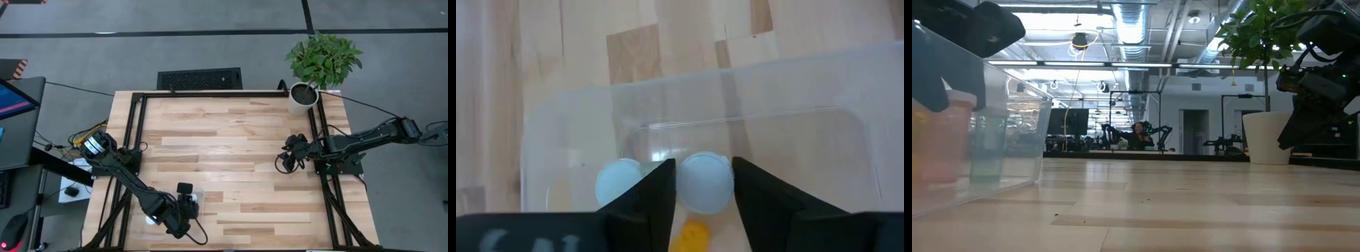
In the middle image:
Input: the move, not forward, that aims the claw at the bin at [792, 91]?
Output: 6.8 centimeters right and 2.5 centimeters up to line up with the bin at [792, 91].
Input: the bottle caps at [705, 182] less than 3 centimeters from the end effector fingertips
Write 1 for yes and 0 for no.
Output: 1
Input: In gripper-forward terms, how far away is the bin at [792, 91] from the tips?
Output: 6.4 centimeters along the approach axis.
